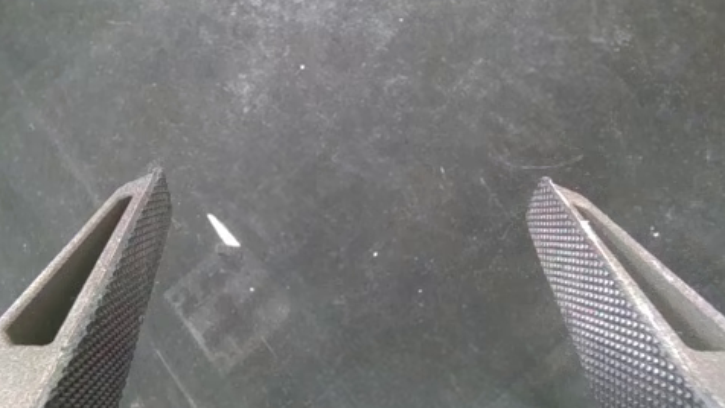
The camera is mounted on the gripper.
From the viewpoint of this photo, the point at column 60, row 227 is 25.3 cm away.
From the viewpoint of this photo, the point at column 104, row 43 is 26.7 cm away.
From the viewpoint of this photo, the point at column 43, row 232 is 25.4 cm away.
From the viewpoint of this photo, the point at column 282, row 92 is 23.9 cm away.
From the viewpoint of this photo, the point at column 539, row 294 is 20.0 cm away.
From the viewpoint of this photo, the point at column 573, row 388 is 19.1 cm away.
